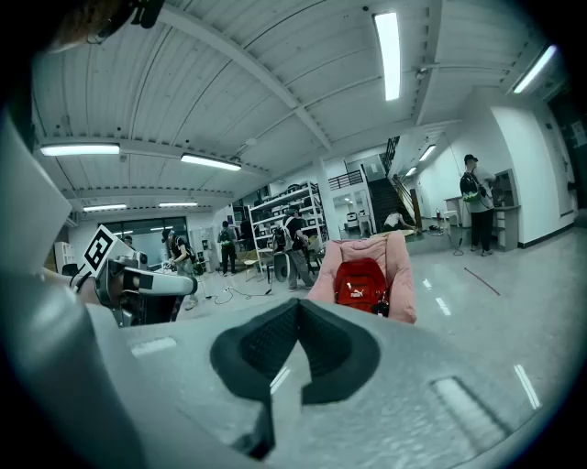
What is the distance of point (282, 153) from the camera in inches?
124.50

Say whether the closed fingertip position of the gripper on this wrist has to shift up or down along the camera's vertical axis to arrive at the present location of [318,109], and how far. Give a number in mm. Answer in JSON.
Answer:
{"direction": "up", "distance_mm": 2083}

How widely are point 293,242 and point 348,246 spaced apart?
1.137 meters

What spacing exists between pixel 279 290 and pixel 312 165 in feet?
10.509

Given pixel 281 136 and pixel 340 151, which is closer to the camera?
pixel 281 136

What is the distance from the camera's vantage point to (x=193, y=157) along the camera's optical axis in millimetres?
1836

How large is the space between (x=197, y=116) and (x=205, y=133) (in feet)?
1.291

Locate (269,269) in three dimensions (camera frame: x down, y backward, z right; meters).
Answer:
(0.959, -3.279, -0.654)

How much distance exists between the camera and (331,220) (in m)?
3.247

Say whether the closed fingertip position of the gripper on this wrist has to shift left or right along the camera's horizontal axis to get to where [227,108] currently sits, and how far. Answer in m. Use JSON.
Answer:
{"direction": "left", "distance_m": 0.978}

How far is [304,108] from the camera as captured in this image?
1.788m

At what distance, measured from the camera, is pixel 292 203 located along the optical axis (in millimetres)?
3407

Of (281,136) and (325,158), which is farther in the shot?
(325,158)

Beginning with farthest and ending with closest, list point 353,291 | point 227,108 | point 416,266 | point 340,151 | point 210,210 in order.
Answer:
1. point 210,210
2. point 340,151
3. point 416,266
4. point 227,108
5. point 353,291

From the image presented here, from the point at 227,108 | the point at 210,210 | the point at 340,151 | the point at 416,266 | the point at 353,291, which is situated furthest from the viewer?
the point at 210,210

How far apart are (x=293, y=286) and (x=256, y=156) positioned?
2972 mm

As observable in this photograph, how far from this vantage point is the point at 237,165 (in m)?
2.577

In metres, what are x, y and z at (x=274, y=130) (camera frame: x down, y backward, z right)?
(-1.871, -2.263, -0.400)

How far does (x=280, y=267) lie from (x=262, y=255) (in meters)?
1.849

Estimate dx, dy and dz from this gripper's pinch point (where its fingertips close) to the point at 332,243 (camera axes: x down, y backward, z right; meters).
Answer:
(0.063, -1.128, 0.337)

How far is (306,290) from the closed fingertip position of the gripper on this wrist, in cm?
237.3

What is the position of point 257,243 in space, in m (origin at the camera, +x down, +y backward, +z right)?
(0.378, -4.017, -1.147)

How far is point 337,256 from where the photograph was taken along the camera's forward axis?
3.759 ft

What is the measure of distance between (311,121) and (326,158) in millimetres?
1314

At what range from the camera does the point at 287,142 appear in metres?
2.741

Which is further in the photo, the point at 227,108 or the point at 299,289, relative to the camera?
the point at 299,289

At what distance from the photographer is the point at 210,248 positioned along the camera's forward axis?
16.318 ft
